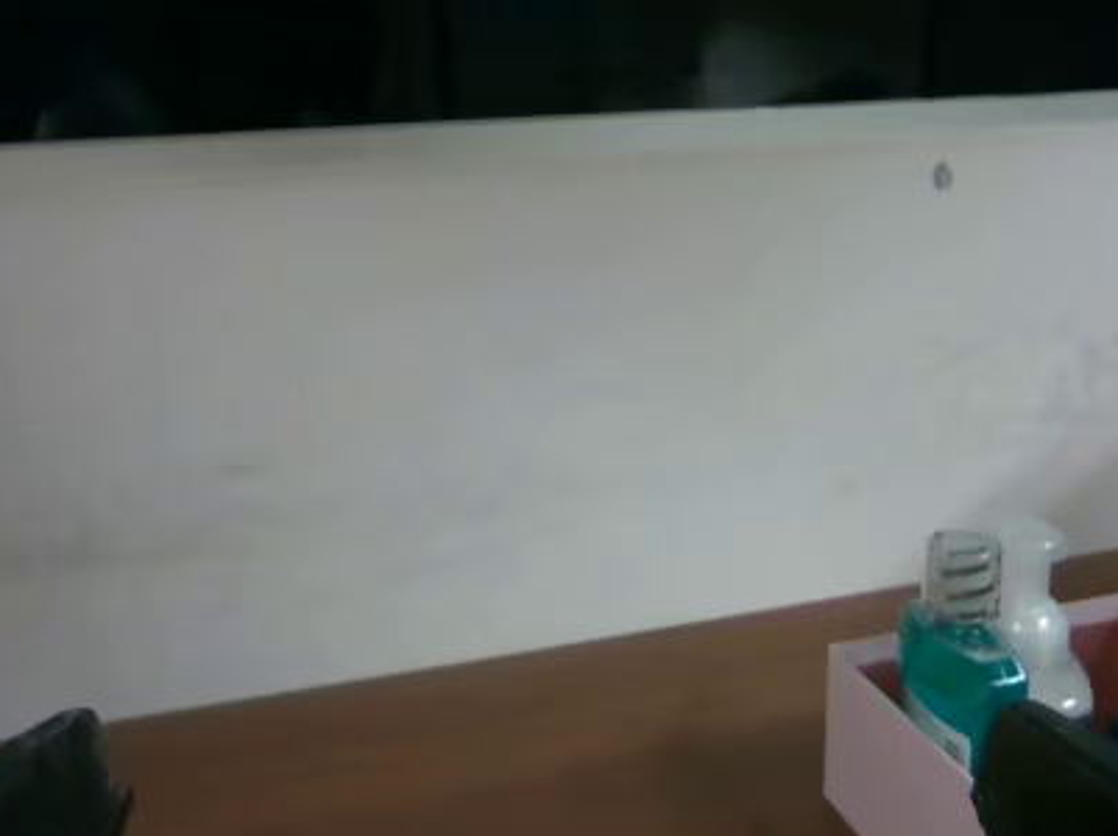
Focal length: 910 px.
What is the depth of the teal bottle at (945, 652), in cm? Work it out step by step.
Real span: about 4.9 cm
Edges: (901, 652), (1010, 652)
Apparent span = 1010 - 901 = 109 px
Depth = focal length * real span / apparent span = 910 * 4.9 / 109 = 40.9 cm
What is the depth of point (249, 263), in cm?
58.8
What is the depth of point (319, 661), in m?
0.660
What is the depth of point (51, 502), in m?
0.592
